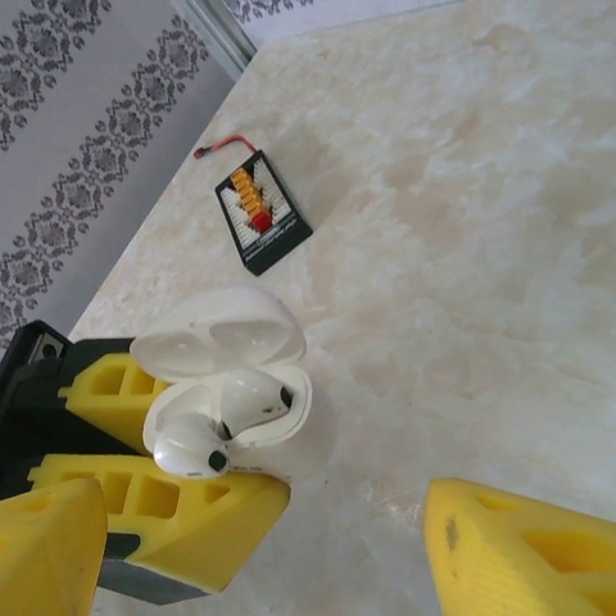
Prompt: how far up or down should you move the gripper, in its own frame, to line up on the whitish earbud at pixel (x=257, y=398)?
Response: 8 mm up.

Prompt: How far does the hand need to go straight ahead to be even with the whitish earbud at pixel (x=257, y=398)?
Response: 22 mm.

